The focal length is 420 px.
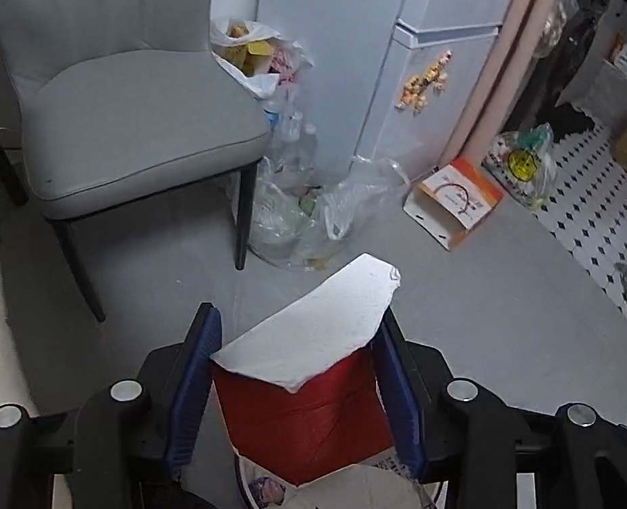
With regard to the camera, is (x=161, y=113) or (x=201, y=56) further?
(x=201, y=56)

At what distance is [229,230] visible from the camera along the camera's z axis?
3.535ft

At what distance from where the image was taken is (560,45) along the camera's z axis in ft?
3.92

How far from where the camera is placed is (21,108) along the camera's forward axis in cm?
58.7

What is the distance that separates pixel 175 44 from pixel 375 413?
888 millimetres

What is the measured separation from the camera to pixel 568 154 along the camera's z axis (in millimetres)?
1752

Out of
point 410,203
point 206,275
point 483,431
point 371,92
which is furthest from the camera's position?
point 410,203

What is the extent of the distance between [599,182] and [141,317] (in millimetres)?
2047

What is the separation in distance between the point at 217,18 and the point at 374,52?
0.49 meters

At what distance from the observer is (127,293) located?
0.91 metres

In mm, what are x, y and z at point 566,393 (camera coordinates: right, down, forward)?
(727, 418, 988)

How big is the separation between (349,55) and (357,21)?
0.09m

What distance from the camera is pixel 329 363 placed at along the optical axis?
0.10 metres

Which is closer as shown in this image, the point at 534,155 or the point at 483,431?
the point at 483,431

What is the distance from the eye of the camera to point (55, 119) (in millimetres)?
592

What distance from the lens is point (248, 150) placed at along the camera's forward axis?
0.68m

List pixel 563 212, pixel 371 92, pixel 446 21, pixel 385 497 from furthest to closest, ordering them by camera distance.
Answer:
1. pixel 563 212
2. pixel 371 92
3. pixel 446 21
4. pixel 385 497

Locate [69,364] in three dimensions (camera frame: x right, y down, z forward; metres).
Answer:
(-0.529, 0.257, 0.779)

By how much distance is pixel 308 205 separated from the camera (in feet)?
3.15

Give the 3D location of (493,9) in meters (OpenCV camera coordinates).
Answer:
(0.466, -0.603, 0.842)

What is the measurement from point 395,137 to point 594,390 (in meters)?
0.98

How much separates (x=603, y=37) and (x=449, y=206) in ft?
5.50

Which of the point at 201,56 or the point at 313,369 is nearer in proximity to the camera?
the point at 313,369
